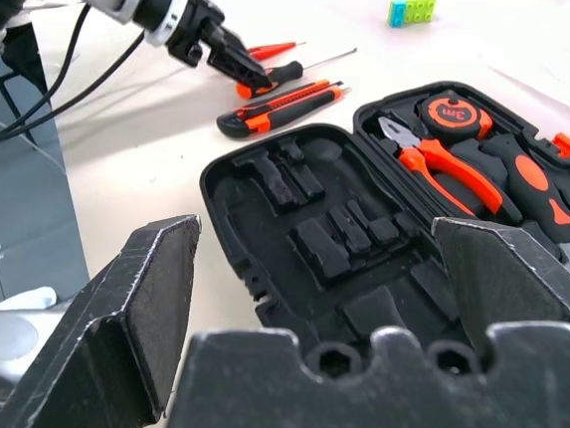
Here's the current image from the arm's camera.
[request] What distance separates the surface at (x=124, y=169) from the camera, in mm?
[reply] 369 millimeters.
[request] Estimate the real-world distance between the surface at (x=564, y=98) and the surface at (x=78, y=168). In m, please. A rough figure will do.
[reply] 0.49 meters.
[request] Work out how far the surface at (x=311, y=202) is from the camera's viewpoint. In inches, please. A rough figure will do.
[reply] 13 inches.
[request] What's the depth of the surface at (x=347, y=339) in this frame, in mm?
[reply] 239 millimeters.
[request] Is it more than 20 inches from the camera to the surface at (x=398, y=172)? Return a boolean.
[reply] False
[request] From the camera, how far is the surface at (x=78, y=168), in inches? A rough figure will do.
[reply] 15 inches.
